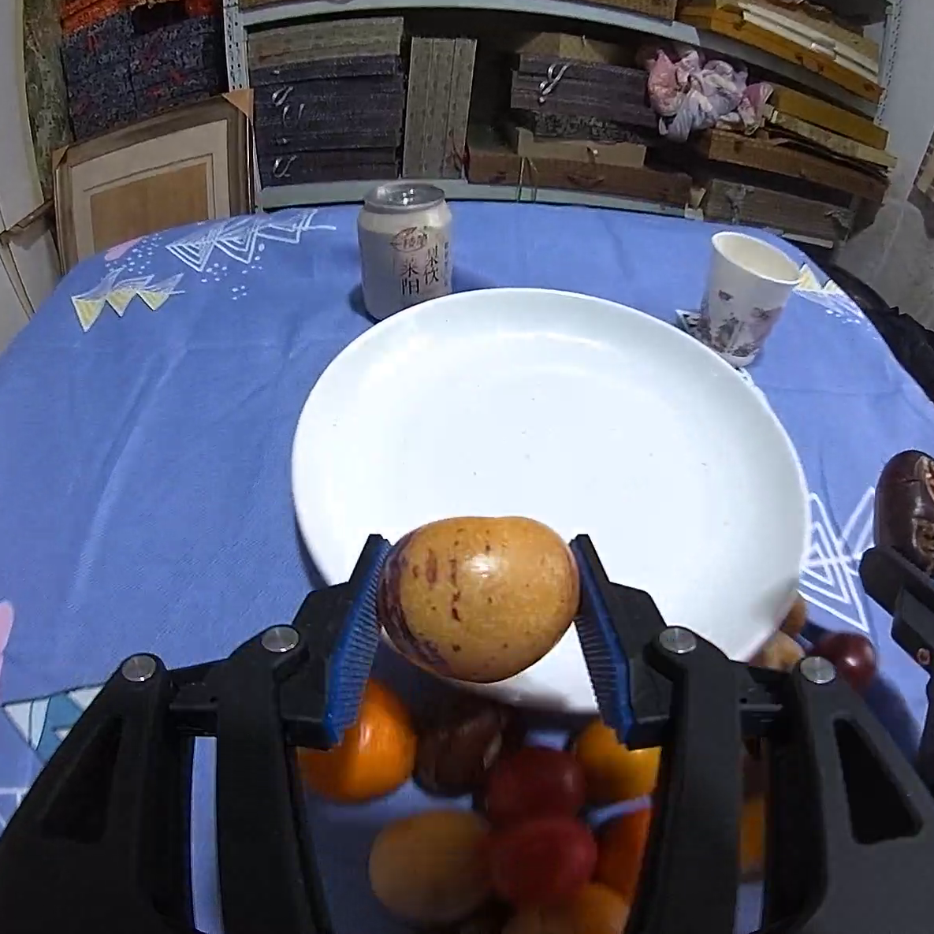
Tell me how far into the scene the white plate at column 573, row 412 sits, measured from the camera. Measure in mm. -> About 275 millimetres from the camera.
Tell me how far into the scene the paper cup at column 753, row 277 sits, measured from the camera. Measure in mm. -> About 271 millimetres from the camera.
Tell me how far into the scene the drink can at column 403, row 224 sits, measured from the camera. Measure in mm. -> About 282 millimetres from the camera.
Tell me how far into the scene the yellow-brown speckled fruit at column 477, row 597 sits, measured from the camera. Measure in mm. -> About 88 millimetres from the camera.
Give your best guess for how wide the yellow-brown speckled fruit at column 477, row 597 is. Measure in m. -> It measures about 0.042 metres.
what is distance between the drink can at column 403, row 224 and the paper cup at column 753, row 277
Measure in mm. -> Looks like 230 millimetres.
